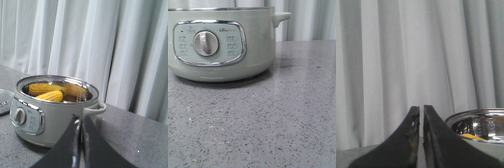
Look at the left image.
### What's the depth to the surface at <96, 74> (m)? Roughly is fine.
Its depth is about 0.81 m.

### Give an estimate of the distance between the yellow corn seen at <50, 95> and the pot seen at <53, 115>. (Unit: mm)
I get 129 mm.

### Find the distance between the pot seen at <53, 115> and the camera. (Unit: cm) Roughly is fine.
Looks like 40 cm.

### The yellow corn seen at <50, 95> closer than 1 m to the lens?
Yes.

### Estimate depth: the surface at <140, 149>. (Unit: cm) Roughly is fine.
Depth: 51 cm.

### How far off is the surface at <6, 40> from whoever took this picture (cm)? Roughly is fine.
About 116 cm.

